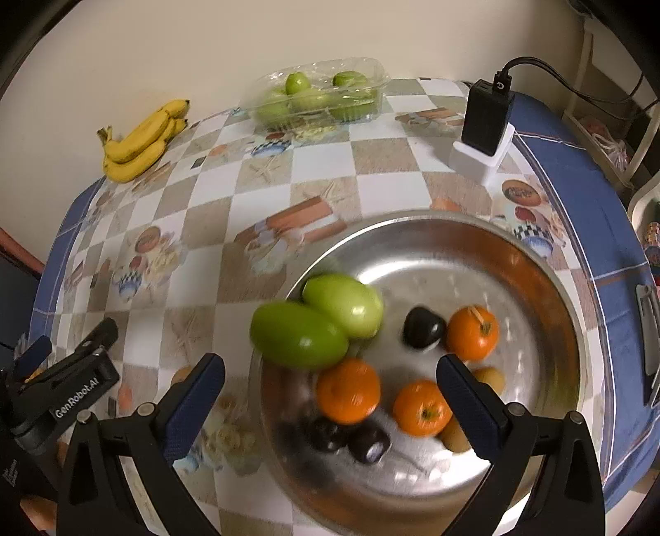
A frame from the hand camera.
distance from camera to the spot at pixel (284,277)	8.1 inches
distance from camera to the metal bowl at (536,264)	5.5 inches
distance from camera to the spot at pixel (316,466)	5.4 inches
distance from camera to the spot at pixel (295,78)	11.1 inches
distance from camera to the spot at pixel (536,194)	7.7 inches
distance from camera to the spot at pixel (465,386)	3.0 inches
which farther the spot at pixel (270,85) or the spot at pixel (281,205)	the spot at pixel (270,85)
